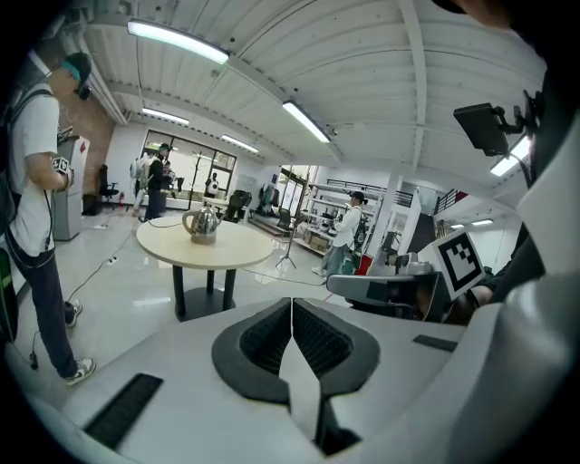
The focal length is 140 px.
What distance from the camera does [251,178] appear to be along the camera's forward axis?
5705mm

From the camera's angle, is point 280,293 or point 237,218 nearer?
point 280,293

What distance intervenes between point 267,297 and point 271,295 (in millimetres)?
66

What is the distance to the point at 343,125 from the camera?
2.045 metres

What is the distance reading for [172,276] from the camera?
1.317m

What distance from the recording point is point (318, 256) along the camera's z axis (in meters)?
3.785

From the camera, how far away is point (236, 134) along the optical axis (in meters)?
3.823

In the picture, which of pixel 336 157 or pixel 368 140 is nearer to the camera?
pixel 368 140

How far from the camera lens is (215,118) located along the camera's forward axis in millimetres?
2614

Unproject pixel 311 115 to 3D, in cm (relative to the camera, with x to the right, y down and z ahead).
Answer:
(40.4, -232.6, 217.4)

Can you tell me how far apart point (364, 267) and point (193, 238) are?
3166 millimetres

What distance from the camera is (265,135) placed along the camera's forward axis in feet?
11.763

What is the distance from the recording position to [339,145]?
3.080 m

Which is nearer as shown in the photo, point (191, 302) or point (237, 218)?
point (191, 302)

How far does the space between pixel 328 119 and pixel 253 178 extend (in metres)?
4.359

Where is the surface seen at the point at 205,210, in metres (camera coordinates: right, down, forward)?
(-0.518, -0.141, 0.747)

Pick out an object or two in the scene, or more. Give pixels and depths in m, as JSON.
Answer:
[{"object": "kettle", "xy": [204, 223], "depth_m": 0.742}]

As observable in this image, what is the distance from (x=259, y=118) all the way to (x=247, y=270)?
3405mm
